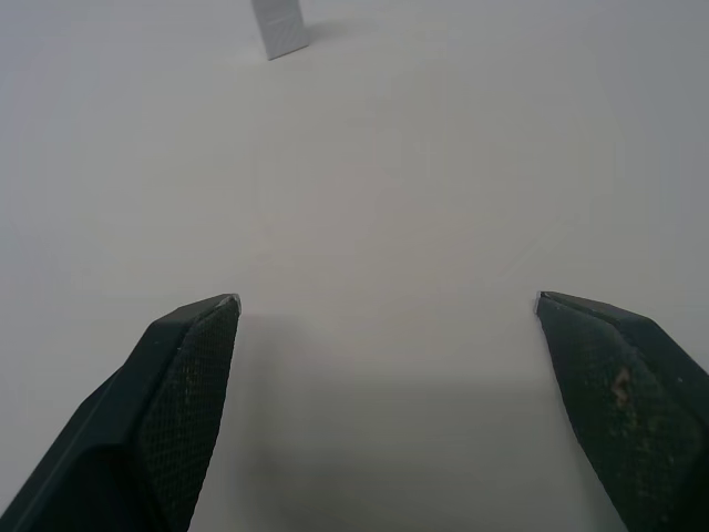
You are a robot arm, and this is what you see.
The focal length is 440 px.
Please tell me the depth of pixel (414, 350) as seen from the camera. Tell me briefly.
From the viewpoint of this photo, pixel (414, 350) is 10.4 centimeters away.
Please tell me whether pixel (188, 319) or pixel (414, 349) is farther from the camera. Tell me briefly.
Of pixel (188, 319) and pixel (414, 349), the camera is farther from pixel (414, 349).
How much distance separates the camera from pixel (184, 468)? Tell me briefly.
The z-distance from the camera to pixel (184, 468) is 6.9 centimeters.
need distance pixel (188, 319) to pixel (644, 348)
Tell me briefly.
Between pixel (188, 319) and pixel (644, 348), the distance is 7.4 centimeters.
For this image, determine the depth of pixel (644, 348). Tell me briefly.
The range from the camera to pixel (644, 348) is 6.6 centimeters.
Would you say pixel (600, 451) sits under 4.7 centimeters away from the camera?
No.
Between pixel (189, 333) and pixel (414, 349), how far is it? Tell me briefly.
Measured point to point, pixel (414, 349) and pixel (189, 333) are 5.2 centimeters apart.
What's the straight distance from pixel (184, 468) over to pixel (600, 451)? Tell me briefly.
The estimated distance from pixel (600, 451) to pixel (184, 468) is 7.0 centimeters.
